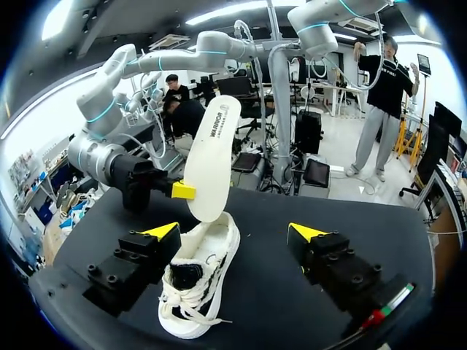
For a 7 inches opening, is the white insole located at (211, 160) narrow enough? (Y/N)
Y
